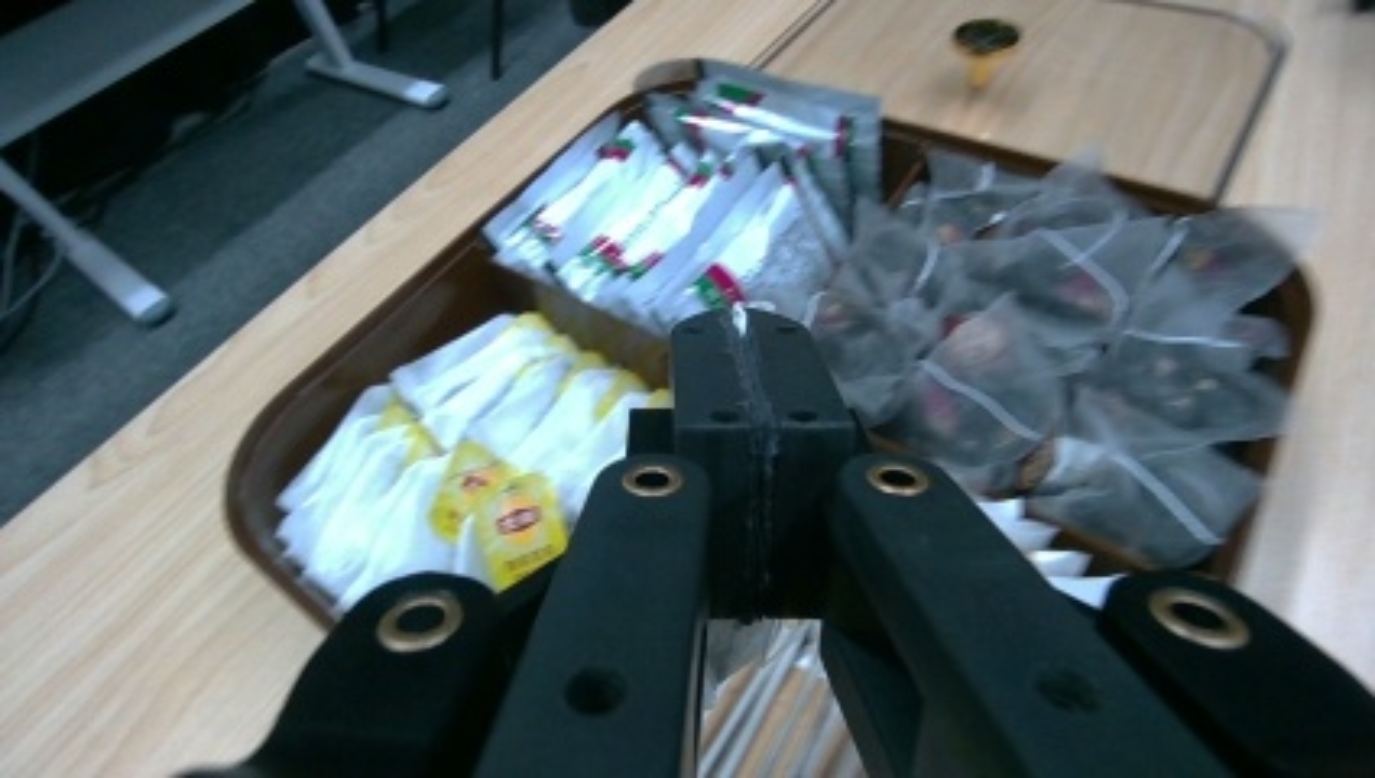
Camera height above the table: 22.8 cm
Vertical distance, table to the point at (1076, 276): 6.7 cm
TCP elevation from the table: 14.4 cm
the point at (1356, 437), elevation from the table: 0.0 cm
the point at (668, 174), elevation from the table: 5.9 cm
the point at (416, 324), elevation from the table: 4.9 cm
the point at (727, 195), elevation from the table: 6.7 cm
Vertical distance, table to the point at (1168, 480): 5.9 cm
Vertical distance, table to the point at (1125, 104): 0.0 cm
